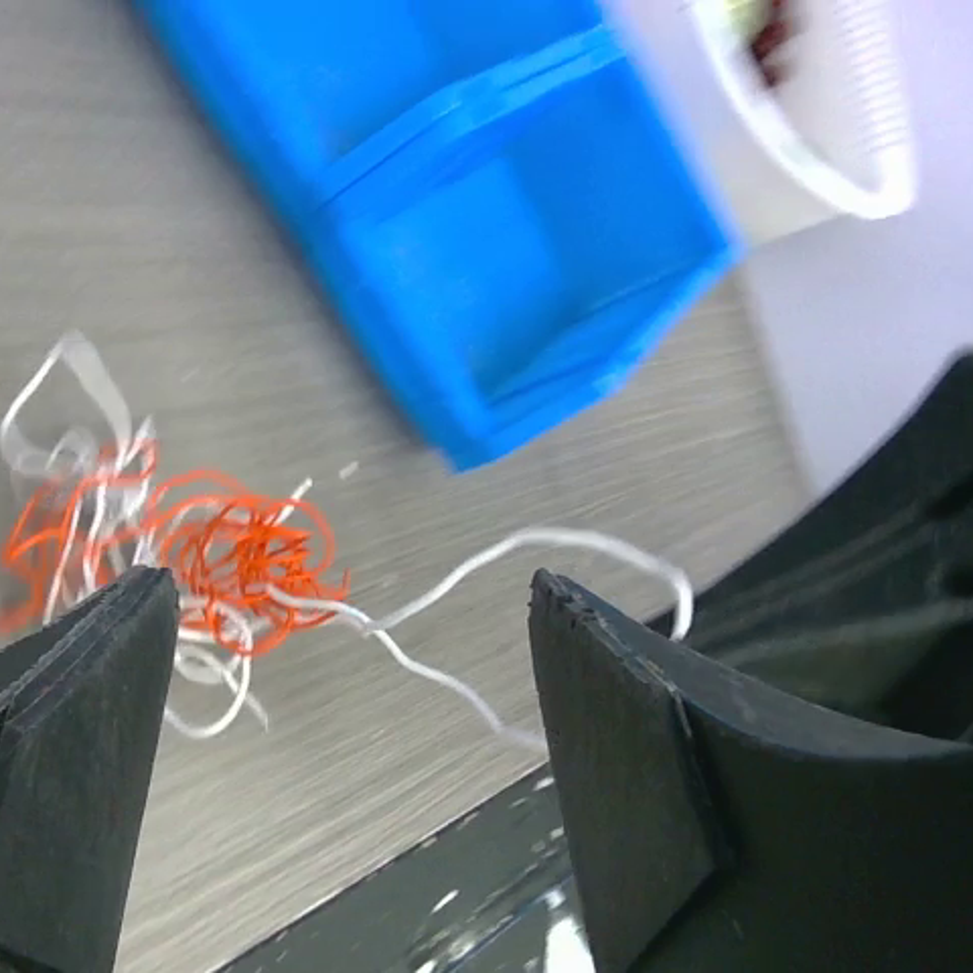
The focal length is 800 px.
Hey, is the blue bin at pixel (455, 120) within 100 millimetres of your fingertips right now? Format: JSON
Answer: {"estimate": false}
